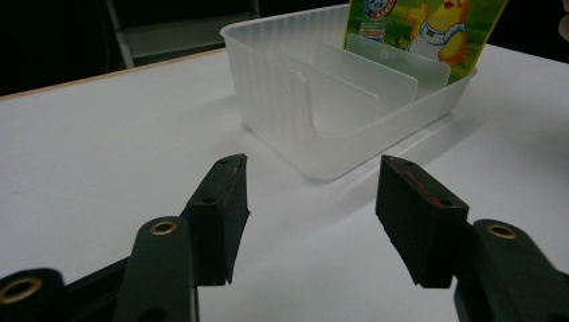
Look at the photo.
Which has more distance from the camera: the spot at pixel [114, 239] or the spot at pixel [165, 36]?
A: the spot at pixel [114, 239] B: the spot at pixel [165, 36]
B
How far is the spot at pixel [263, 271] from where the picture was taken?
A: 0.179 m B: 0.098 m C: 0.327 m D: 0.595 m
A
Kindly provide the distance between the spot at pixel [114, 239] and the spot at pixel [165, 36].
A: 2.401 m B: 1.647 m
B
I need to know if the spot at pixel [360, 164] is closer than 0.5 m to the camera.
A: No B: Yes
B
